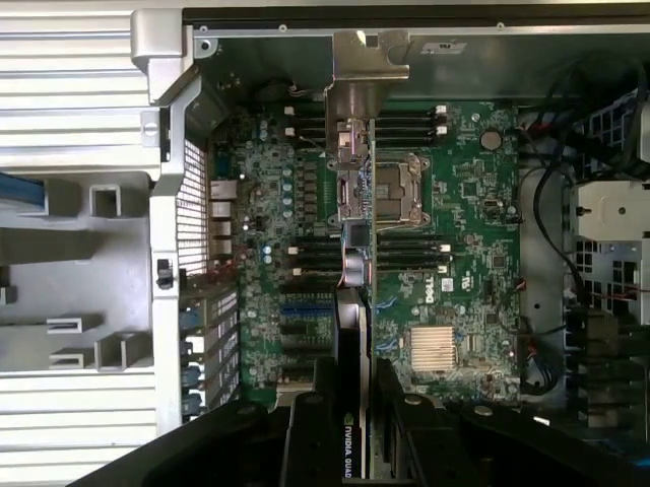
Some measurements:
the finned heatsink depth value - 400 mm
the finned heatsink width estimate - 45 mm
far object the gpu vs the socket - the socket
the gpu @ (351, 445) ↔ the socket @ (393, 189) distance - 289 mm
